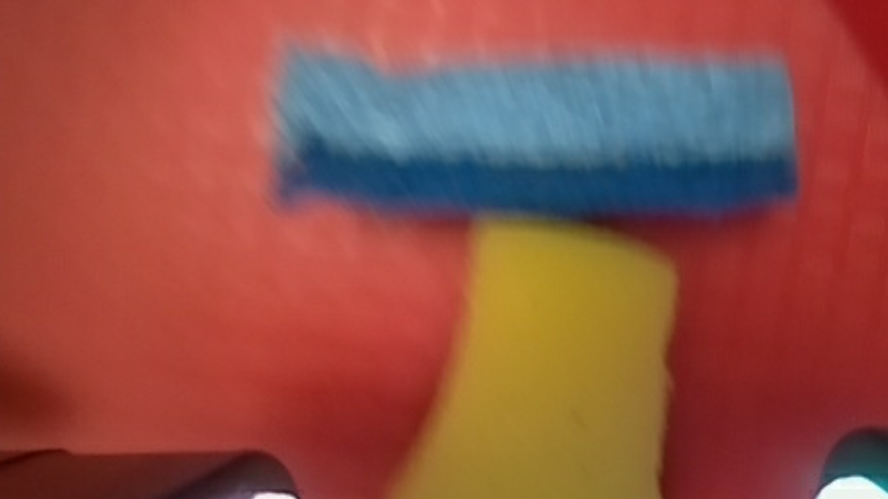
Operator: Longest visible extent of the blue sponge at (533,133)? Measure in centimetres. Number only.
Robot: 6.2
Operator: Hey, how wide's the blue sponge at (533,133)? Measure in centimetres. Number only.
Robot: 1.8
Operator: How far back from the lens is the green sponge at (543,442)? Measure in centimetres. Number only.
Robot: 8.1
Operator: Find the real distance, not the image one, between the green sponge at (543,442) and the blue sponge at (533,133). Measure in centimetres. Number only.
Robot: 3.8
